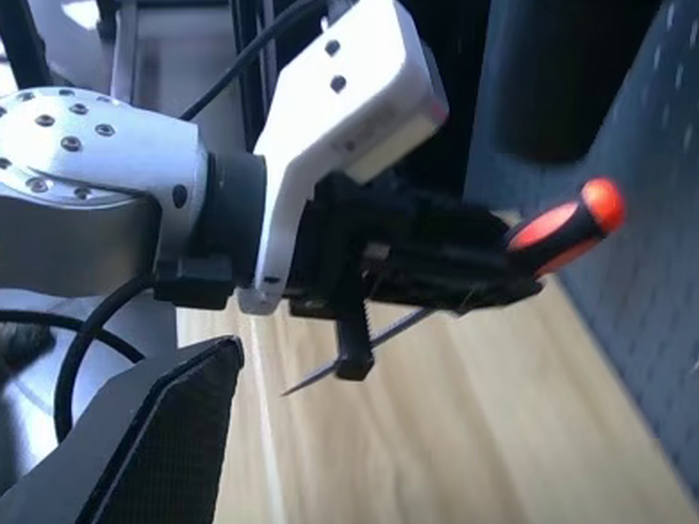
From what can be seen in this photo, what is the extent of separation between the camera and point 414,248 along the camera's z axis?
0.832 ft

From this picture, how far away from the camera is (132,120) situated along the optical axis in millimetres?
243

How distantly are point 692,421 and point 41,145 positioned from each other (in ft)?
1.182

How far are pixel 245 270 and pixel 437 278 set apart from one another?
0.239 feet

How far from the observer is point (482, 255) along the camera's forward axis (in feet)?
0.887

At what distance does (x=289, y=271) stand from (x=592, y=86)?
7.51 inches

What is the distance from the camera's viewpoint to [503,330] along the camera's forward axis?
501 millimetres

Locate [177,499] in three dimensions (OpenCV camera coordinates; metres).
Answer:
(-0.019, 0.027, 0.081)

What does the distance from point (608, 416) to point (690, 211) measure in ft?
0.485

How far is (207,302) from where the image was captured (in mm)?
242

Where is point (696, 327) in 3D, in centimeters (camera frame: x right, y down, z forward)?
(19.6, 3.7, 37.8)

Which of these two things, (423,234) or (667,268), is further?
(667,268)

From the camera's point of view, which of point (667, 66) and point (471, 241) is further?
point (667, 66)

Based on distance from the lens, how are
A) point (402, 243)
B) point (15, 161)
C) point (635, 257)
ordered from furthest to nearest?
point (635, 257) → point (402, 243) → point (15, 161)

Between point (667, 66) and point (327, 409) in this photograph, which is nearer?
point (667, 66)

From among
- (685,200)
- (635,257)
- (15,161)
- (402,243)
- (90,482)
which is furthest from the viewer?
(635,257)

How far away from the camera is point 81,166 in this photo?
222 millimetres

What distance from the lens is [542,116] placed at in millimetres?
356

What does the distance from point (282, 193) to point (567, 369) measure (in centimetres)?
31.6

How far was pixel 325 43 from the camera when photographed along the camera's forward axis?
23.3cm

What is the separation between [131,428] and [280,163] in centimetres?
15.9

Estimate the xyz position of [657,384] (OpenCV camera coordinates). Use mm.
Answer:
(194, 77, 423)

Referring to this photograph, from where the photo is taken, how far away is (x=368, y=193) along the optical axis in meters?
0.237
